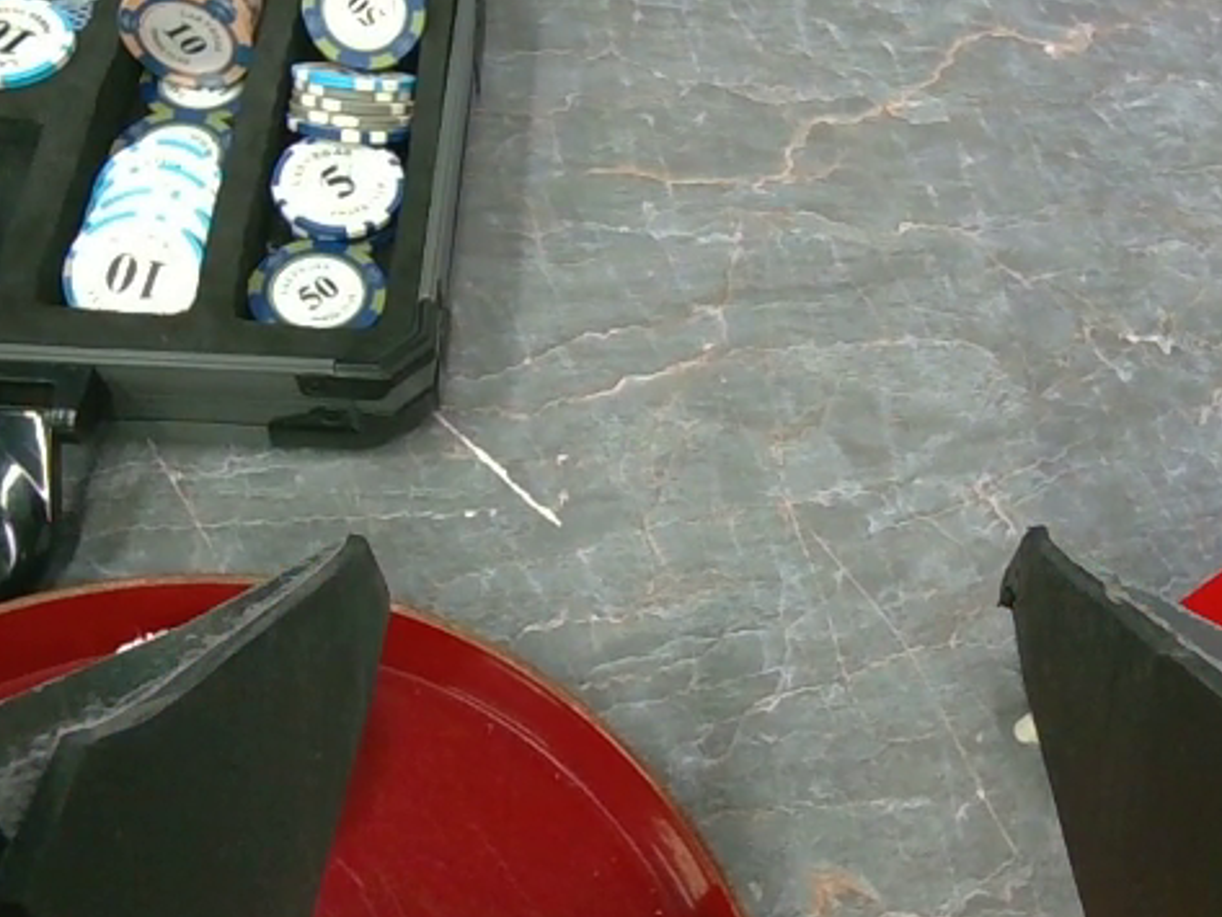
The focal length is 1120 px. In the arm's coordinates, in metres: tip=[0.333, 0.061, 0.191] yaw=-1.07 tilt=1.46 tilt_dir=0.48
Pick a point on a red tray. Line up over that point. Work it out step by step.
Red tray: pixel (517, 853)
Where the gripper would land: (600, 853)
Offset right in the picture ≈ -0.021 m
Offset up in the picture ≈ -0.001 m
Picture right, in the arm's axes = (cos(yaw), sin(yaw)) = (cos(-1.07), sin(-1.07)) = (0.480, -0.877)
Picture up, in the arm's axes = (-sin(yaw), cos(yaw)) = (0.877, 0.480)
Move = offset right · picture right + offset up · picture up = -0.021 · (0.480, -0.877) + (-0.001) · (0.877, 0.480) = (-0.011, 0.018) m
Target = tip + move = (0.333, 0.061) + (-0.011, 0.018) = (0.322, 0.079) m
Length of the move = √((-0.011)² + 0.018²) = 0.021 m
Lined up before moving (within 0.02 m)? 0.021 ≥ 0.02, so no
